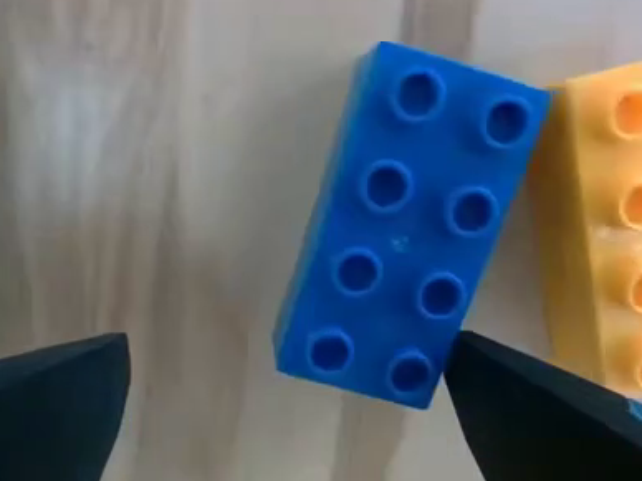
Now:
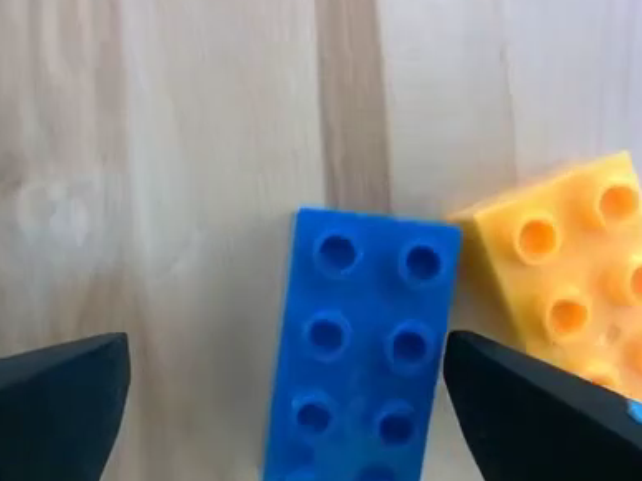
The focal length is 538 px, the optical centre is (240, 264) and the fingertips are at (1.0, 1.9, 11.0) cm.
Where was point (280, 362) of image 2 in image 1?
[327, 212]
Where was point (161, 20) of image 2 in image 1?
out of view
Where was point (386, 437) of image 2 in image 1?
[428, 304]
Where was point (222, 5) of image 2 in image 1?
out of view
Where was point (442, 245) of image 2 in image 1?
[531, 105]
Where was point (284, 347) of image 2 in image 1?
[334, 195]
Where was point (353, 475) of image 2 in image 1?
[384, 341]
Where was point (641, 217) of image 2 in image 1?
out of view
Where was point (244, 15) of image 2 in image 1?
out of view
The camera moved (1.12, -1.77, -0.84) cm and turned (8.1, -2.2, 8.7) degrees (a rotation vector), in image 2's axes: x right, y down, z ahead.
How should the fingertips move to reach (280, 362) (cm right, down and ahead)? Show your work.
Match in image 1: (327, 212)
Lens distortion: small
Corrected for the turn = (327, 212) rotated by (-8.1, 2.2, -8.7) degrees = (345, 274)
Shift in y = 274 - 362 = -88 px
Pixels from centre = 274 - 264 = 10 px
Depth = (focal length · move down - pixels from centre · move ahead) / shift = (538 · (-1.77) - 10 · (-0.84)) / (-88) = (-952.26 - (-8.4)) / (-88) = -943.86 / (-88) = 10.7 cm
Right of the camera = (x - centre x) · depth / focal length = (280 - 240) · 10.7 / 538 = 0.8 cm
Down from the camera = (y - centre y) · depth / focal length = (362 - 264) · 10.7 / 538 = 1.9 cm
From the fingertips = (right, down, depth) - fingertips = (0.8, 1.9, 10.7) - (1.0, 1.9, 11.0) = (-0.2, 0.0, -0.3) cm
Between the fingers? yes
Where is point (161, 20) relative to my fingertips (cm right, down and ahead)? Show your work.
Match in image 1: out of view, so can't triangulate
Estimated depth ≈ 12.0 cm
Right of the camera = (x - centre x) · depth / focal length = (161 - 240) · 12.0 / 538 = -1.8 cm
Down from the camera = (y - centre y) · depth / focal length = (20 - 264) · 12.0 / 538 = -5.4 cm
From the fingertips = (right, down, depth) - fingertips = (-1.8, -5.4, 12.0) - (1.0, 1.9, 11.0) = (-2.8, -7.3, 1.0) cm
Between the fingers? no
